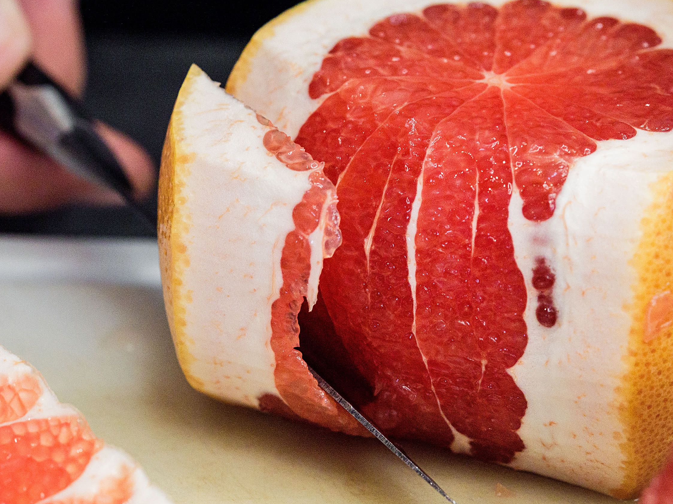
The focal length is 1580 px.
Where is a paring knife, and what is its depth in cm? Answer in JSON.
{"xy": [102, 168], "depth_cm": 31.2}
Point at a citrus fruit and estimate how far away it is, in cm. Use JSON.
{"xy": [459, 216], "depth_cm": 22.8}
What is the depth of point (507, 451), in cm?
24.3
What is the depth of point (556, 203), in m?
0.223
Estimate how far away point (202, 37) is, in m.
0.367
